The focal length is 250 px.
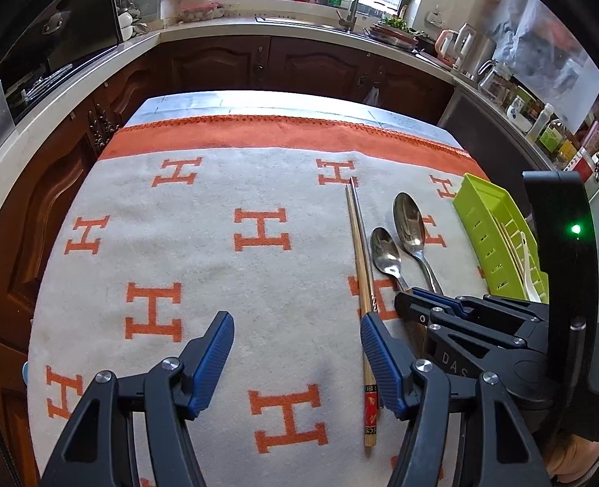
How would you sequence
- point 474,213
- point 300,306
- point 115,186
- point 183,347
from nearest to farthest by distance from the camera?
point 183,347
point 300,306
point 115,186
point 474,213

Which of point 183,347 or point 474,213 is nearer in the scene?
point 183,347

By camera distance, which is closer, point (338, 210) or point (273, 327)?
point (273, 327)

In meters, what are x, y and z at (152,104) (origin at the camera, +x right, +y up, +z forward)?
(-0.255, 0.248, 0.322)

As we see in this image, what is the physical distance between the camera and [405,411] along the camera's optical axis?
6.0 cm

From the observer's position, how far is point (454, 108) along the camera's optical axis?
0.731 meters

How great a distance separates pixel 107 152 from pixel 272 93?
0.292 meters

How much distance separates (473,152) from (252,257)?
916mm

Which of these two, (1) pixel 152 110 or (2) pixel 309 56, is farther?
(2) pixel 309 56

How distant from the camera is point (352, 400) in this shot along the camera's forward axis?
5.43 inches

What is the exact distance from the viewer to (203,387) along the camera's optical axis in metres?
0.071

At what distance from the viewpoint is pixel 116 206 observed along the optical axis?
19.0 centimetres

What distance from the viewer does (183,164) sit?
23.4cm

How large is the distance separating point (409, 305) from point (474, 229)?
0.550ft

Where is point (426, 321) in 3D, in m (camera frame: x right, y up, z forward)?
(0.088, -0.053, 0.147)

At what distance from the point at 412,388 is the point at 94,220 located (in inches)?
10.74

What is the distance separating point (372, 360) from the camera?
0.096 m

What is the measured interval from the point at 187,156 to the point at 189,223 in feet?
0.324

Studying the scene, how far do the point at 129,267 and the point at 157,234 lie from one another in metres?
0.038

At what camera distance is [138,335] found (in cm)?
13.5

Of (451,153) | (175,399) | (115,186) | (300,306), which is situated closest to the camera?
(175,399)

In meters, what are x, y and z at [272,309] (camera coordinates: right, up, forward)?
(-0.019, -0.046, 0.166)

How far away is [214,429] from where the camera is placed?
0.369 feet
